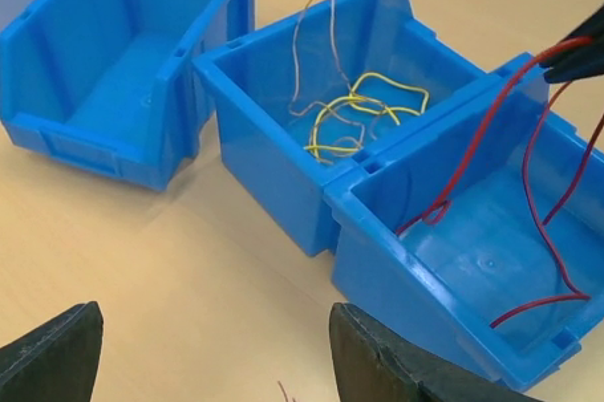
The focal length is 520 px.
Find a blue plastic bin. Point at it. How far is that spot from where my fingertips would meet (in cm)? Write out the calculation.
Where the fingertips would meet: pixel (214, 312), depth ≈ 14.9 cm
Blue plastic bin: pixel (483, 242), depth ≈ 41.7 cm
Forward = object depth − fingertip depth = 41.7 − 14.9 = 26.8 cm
Right of the fingertips ≈ 20.6 cm
Down from the fingertips ≈ -2.7 cm
Total distance = √(forward² + right² + down²) = √(26.8² + 20.6² + (-2.7)²) = 33.9 cm
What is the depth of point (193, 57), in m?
0.396
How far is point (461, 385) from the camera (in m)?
0.086
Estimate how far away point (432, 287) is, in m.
0.278
